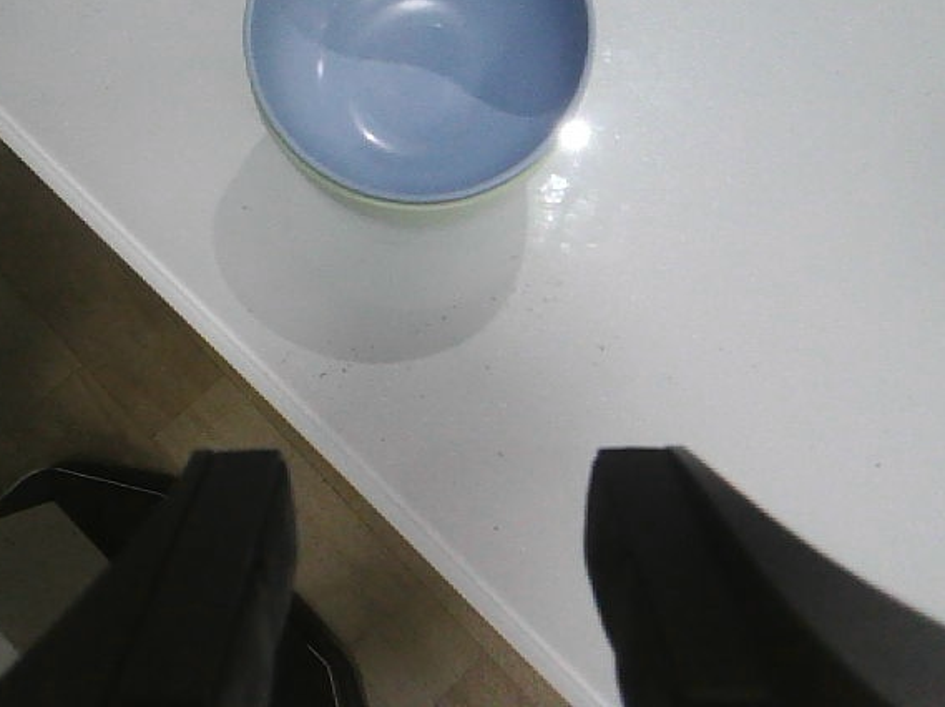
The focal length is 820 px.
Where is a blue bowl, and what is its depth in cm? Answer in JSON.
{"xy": [417, 39], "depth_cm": 37.4}
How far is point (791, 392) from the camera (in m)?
0.348
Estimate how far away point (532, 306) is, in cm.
35.9
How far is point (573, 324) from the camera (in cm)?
35.7
